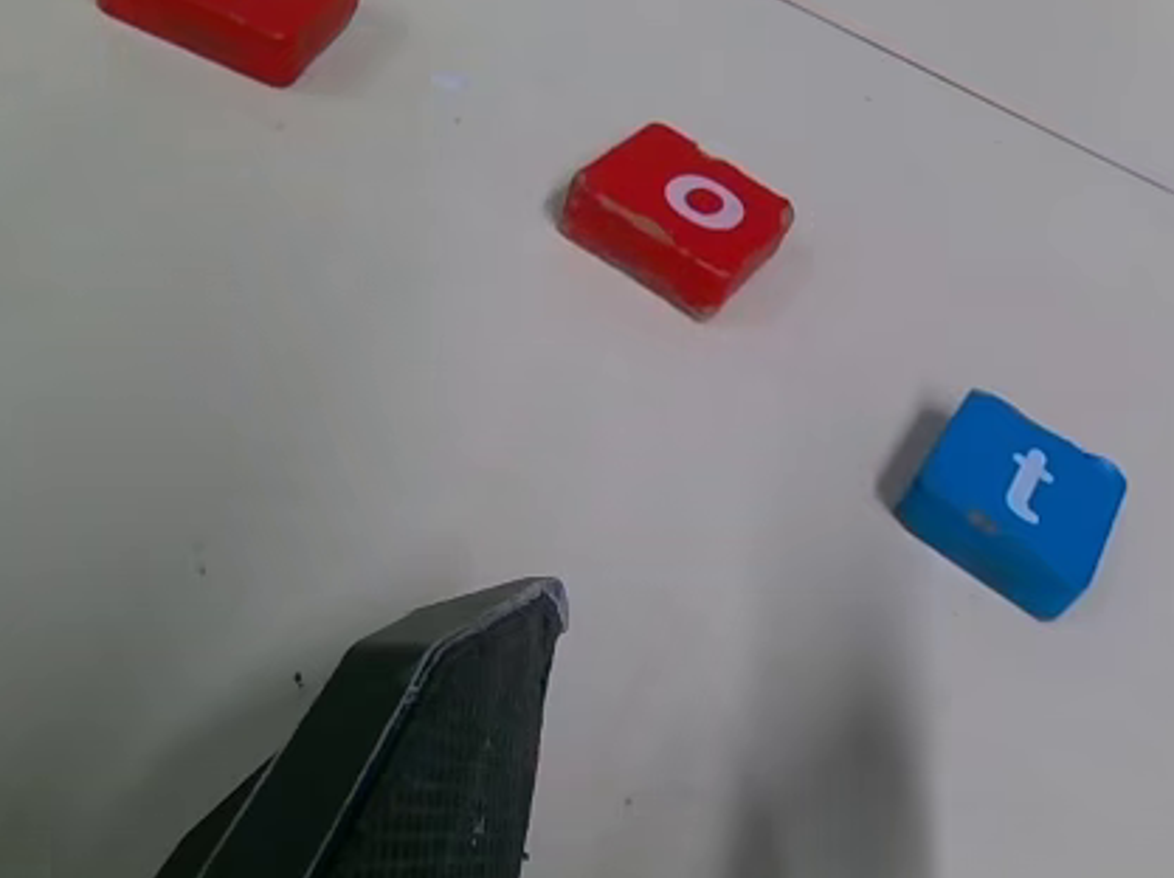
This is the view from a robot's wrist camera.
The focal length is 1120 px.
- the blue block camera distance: 6.8 in
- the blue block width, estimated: 1.2 in
